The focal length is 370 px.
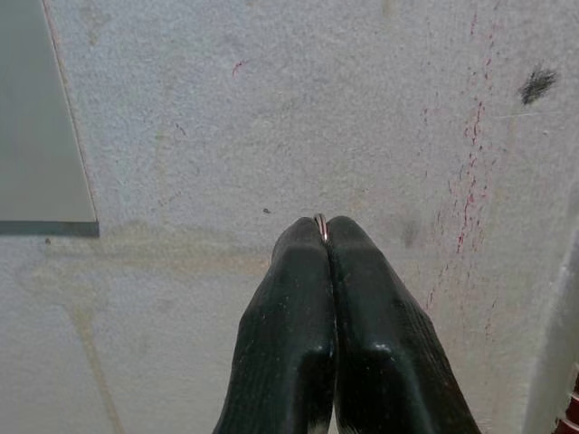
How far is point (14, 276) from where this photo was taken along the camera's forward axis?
0.230 metres

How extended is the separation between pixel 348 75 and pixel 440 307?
0.452 ft

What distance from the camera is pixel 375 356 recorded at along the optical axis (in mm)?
57

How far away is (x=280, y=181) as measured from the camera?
188mm

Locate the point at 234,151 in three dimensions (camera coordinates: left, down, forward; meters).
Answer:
(0.028, -0.031, 0.183)

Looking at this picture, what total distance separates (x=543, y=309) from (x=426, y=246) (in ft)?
0.255

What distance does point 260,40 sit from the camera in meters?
0.162

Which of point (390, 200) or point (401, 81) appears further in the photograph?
point (390, 200)

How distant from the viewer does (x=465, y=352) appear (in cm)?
21.9

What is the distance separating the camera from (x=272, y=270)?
0.073m

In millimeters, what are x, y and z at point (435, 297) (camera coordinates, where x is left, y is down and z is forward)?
(-82, 47, 206)

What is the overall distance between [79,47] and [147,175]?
2.60 inches

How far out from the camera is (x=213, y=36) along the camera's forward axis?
0.534ft

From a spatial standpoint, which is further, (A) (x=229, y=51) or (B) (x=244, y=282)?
(B) (x=244, y=282)

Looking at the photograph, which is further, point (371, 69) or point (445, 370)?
point (371, 69)

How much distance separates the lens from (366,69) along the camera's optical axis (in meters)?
0.162

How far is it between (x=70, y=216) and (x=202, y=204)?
7.7 centimetres
